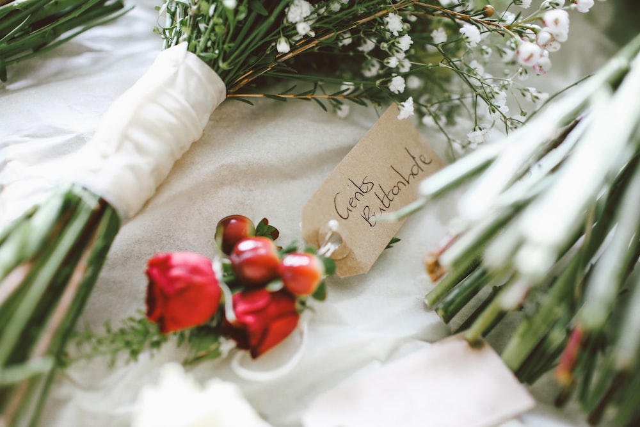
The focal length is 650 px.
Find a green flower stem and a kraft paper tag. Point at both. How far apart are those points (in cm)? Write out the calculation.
Green flower stem: at (450, 178), depth ≈ 21.8 cm
Kraft paper tag: at (370, 192), depth ≈ 30.2 cm
Offset across the image ≈ 2.1 cm
Depth offset = 30.2 - 21.8 = 8.4 cm
Total distance = sqrt(offset across the image^2 + depth offset^2) = sqrt(2.1^2 + 8.4^2) = 8.7 cm
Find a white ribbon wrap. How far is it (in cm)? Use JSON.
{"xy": [149, 130], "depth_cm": 26.8}
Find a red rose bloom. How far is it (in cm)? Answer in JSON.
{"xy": [181, 290], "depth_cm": 23.2}
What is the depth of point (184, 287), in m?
0.232
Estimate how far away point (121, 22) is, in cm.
35.4
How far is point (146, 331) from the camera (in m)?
0.245
